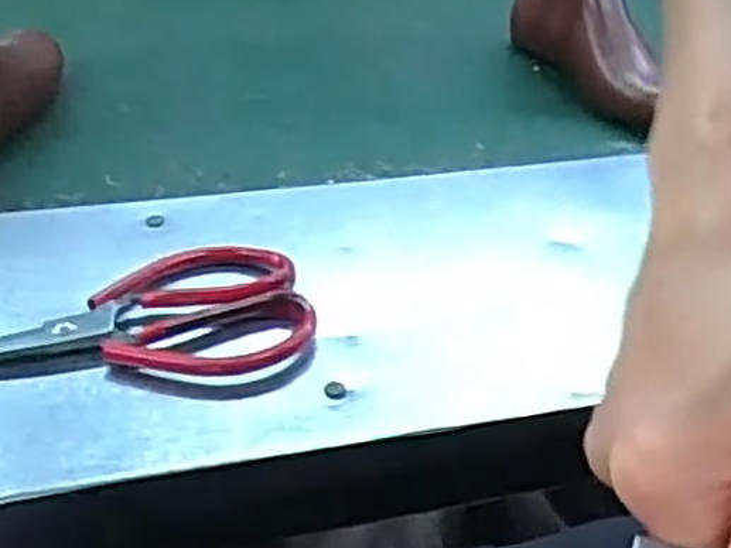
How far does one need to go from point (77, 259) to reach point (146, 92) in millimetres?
286

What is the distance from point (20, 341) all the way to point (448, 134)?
1.330 feet

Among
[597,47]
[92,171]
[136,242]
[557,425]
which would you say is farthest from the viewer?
[597,47]

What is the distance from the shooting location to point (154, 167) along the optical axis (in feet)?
2.19

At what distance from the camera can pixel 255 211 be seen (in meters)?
0.58

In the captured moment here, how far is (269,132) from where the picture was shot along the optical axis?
0.71 m

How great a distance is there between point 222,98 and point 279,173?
0.15 metres

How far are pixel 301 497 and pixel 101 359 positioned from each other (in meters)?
0.12

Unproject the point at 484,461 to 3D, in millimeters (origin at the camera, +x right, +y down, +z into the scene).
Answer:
(57, 90, 458)

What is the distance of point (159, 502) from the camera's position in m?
0.41

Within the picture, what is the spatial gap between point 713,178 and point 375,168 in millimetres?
475

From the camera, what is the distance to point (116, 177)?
66.1cm

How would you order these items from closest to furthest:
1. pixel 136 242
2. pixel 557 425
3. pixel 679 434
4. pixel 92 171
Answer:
pixel 679 434 < pixel 557 425 < pixel 136 242 < pixel 92 171

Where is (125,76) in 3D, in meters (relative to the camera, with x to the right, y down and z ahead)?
(-0.211, -0.173, 0.820)

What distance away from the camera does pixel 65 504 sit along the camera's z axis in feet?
1.31

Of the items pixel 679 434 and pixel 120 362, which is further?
pixel 120 362

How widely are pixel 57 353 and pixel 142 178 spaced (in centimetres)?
22.6

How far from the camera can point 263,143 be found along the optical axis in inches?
27.51

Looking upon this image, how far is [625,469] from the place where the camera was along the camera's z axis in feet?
0.70

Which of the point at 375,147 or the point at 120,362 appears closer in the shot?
the point at 120,362

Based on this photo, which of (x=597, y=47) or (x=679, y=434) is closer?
(x=679, y=434)

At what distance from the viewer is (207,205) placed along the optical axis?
1.891 feet

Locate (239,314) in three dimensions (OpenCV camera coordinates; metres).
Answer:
(-0.066, 0.021, 0.495)
